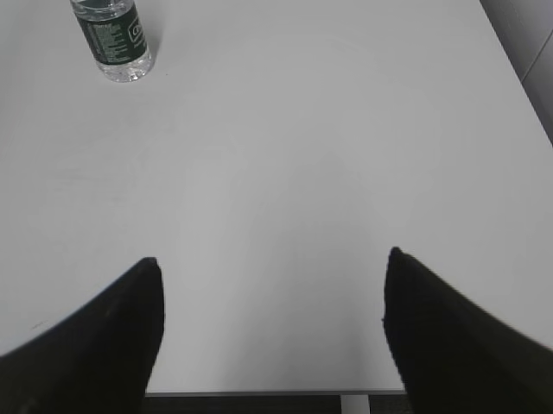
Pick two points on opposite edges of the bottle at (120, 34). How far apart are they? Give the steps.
Actual span ≈ 5.9 cm
Opposite edges: (88, 45), (142, 27)
Span in the image = √((142 - 88)² + (45 - 27)²) = 57 px
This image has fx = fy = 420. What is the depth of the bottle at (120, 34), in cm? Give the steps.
Distance from the camera = focal length × actual span / span in the image = 420 × 5.9 / 57 = 43.5 cm
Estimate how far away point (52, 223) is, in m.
0.378
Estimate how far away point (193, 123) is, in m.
0.451
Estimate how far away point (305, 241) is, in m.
0.373
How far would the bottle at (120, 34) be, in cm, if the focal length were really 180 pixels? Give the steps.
Distance from the camera = focal length × actual span / span in the image = 180 × 5.9 / 57 = 18.6 cm
